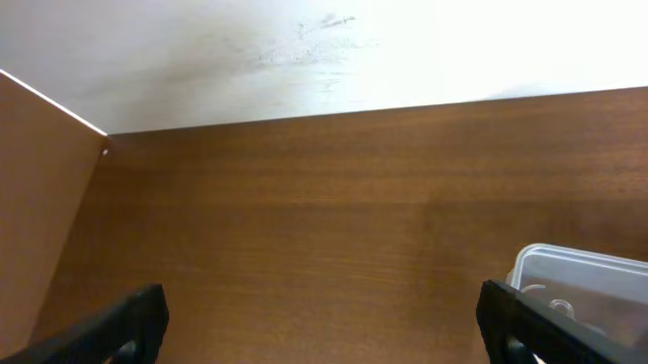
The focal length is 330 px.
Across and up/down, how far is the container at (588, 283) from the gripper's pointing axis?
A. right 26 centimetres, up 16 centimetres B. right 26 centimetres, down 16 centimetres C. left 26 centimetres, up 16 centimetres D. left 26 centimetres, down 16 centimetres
B
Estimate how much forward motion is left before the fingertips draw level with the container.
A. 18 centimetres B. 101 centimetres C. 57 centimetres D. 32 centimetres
A
